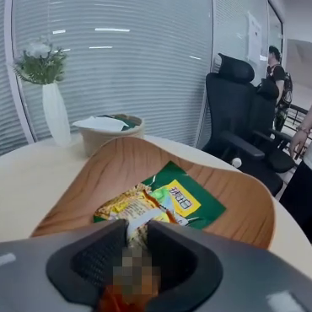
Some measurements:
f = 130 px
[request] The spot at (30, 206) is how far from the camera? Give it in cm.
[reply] 16.5 cm
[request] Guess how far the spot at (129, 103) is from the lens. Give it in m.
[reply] 0.619 m
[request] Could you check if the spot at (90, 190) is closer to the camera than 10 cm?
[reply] no
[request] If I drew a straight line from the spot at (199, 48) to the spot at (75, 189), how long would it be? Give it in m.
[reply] 0.951 m
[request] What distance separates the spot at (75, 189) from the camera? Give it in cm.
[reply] 14.3 cm
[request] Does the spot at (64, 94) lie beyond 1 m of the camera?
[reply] no
